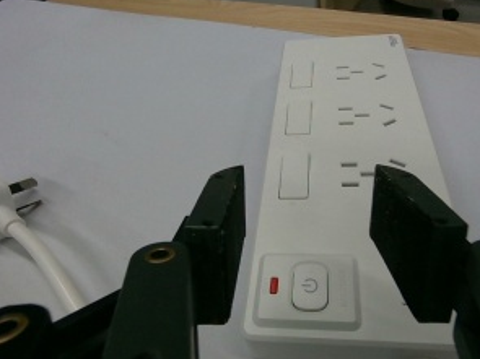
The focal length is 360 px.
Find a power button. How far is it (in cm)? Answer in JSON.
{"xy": [306, 286], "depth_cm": 13.3}
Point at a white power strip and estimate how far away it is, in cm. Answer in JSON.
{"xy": [342, 112], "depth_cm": 20.1}
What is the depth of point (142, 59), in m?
0.326
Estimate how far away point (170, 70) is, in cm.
30.5
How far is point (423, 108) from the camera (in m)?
0.233
